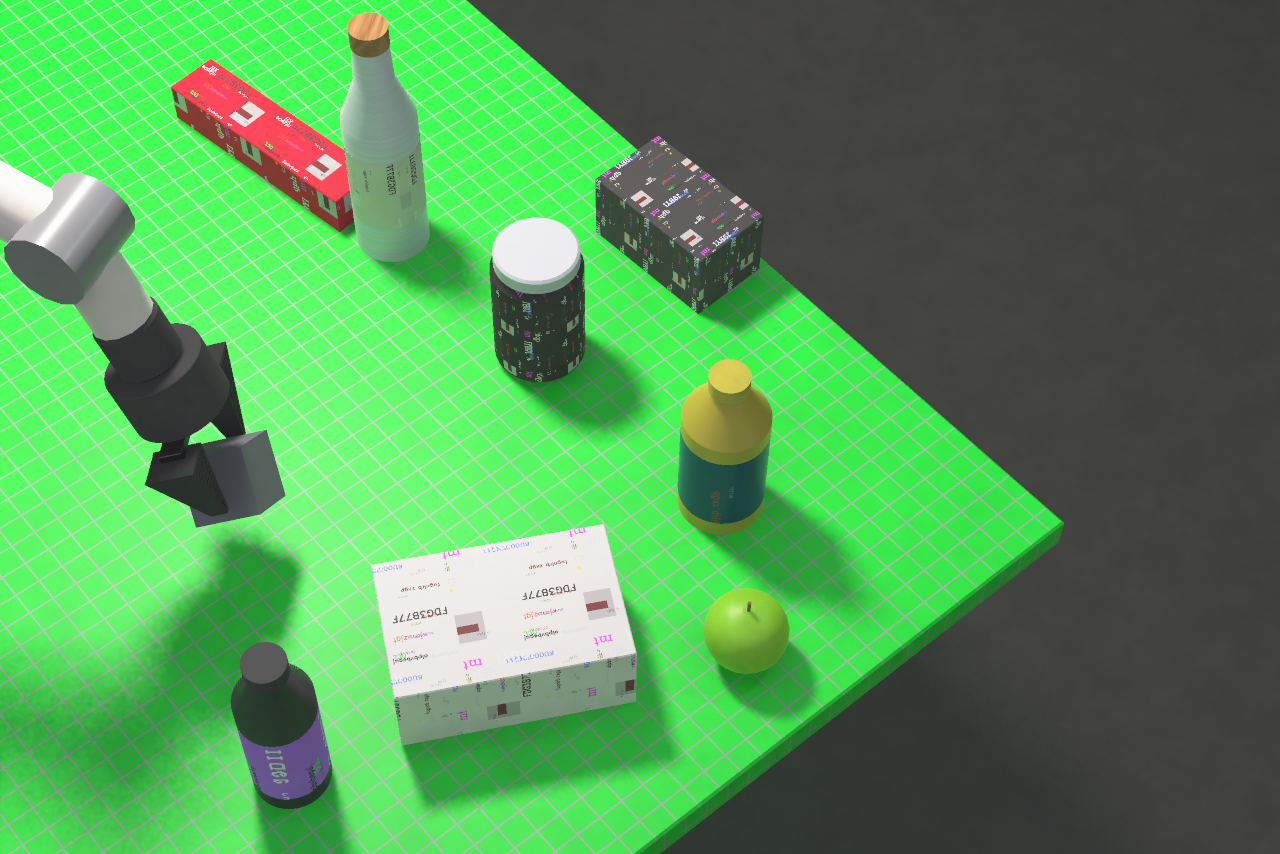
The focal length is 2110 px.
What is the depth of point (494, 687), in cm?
142.7
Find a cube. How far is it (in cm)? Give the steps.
Position in the image: (243, 476)
Opposite edges: (224, 439), (241, 517)
Size in pixels = sqrt((241 - 224)**2 + (517 - 439)**2) = 80 px
Physical size ~ 5.6 cm
Depth = focal length * physical size / size in pixels = 2110 * 5.6 / 80 = 147.7 cm
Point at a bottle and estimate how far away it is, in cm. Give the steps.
Position in the image: (280, 728)
Opposite edges: (239, 735), (320, 715)
Size in pixels = sqrt((320 - 239)**2 + (735 - 715)**2) = 83 px
Physical size ~ 5.3 cm
Depth = focal length * physical size / size in pixels = 2110 * 5.3 / 83 = 134.7 cm
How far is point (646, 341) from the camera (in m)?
1.678
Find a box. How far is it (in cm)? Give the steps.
Position in the image: (678, 224)
Opposite edges: (611, 168), (746, 277)
Size in pixels = sqrt((746 - 611)**2 + (277 - 168)**2) = 174 px
Physical size ~ 14.0 cm
Depth = focal length * physical size / size in pixels = 2110 * 14.0 / 174 = 169.8 cm
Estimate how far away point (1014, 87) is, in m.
2.711
